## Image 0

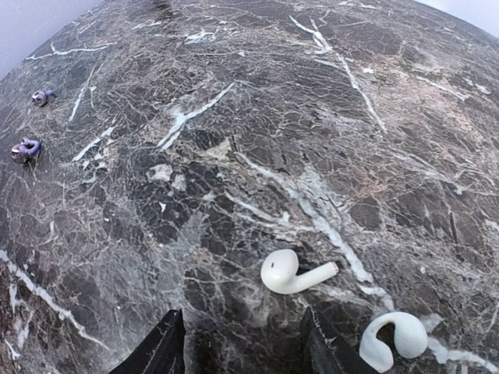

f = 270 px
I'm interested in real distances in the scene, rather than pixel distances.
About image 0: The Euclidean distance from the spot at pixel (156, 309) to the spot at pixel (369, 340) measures 4 inches.
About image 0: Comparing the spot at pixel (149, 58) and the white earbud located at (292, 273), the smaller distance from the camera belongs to the white earbud located at (292, 273).
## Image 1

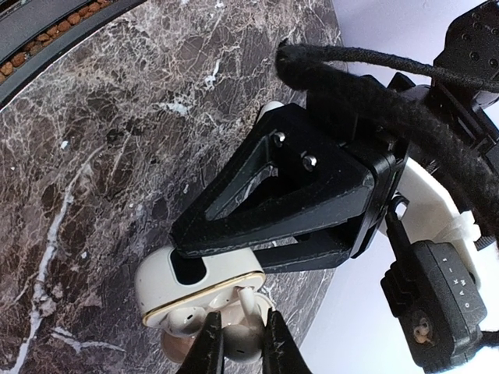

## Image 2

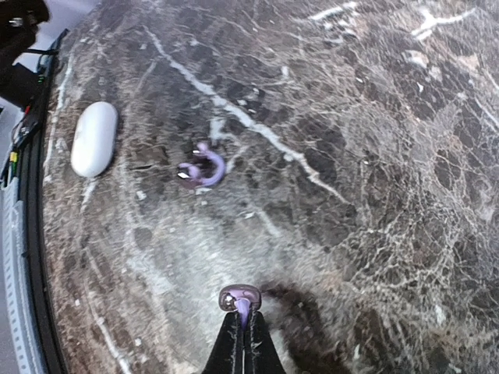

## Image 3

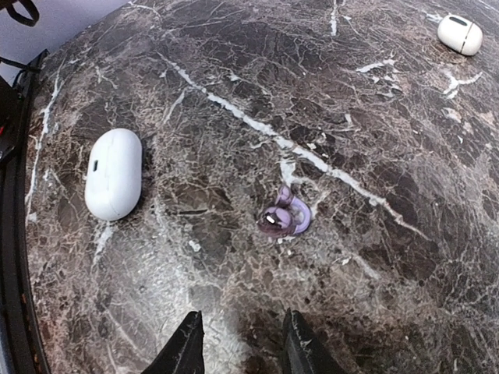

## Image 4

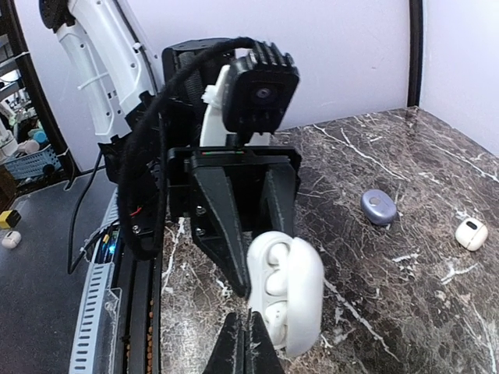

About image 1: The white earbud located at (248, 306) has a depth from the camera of 4 inches.
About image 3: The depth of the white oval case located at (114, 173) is 6 inches.
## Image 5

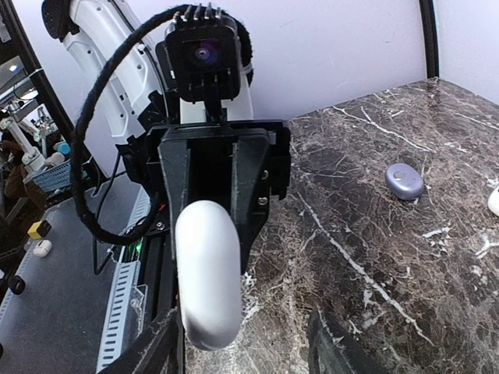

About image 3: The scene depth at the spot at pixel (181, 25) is 10 inches.
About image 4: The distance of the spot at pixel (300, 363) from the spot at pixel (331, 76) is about 25 inches.
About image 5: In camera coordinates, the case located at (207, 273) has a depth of 4 inches.
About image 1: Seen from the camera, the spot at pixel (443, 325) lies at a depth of 3 inches.
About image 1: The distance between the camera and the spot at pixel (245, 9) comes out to 9 inches.
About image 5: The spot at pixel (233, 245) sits 4 inches from the camera.
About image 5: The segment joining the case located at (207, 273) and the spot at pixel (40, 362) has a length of 16 inches.
